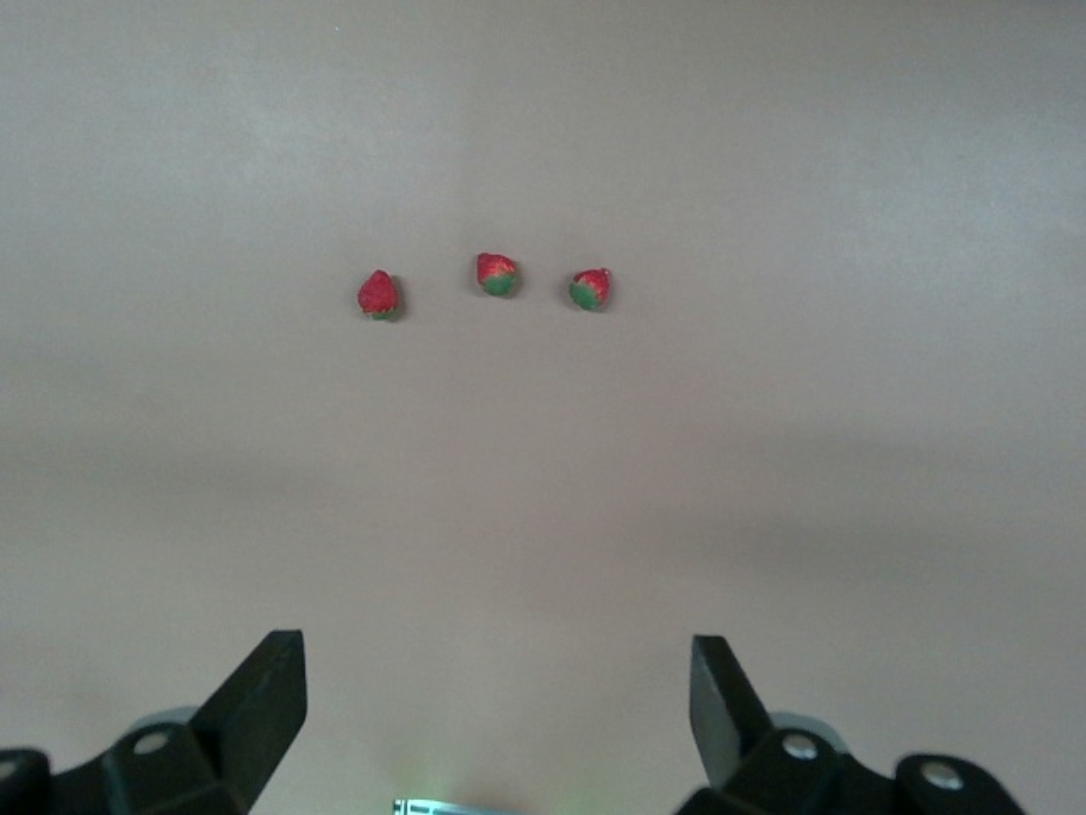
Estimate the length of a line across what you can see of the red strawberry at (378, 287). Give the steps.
True span ≈ 3.8 cm
Opposite edges: (378, 270), (378, 318)
Span in pixels = 318 - 270 = 48 px
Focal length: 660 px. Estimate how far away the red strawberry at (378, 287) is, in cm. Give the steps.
Distance from the camera = focal length · true span / span in pixels = 660 · 3.8 / 48 = 52.2 cm
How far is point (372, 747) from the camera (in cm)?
66.1
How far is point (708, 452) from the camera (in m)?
0.574
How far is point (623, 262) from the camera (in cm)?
54.1
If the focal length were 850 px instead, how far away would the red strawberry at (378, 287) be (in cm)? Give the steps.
Distance from the camera = focal length · true span / span in pixels = 850 · 3.8 / 48 = 67.3 cm
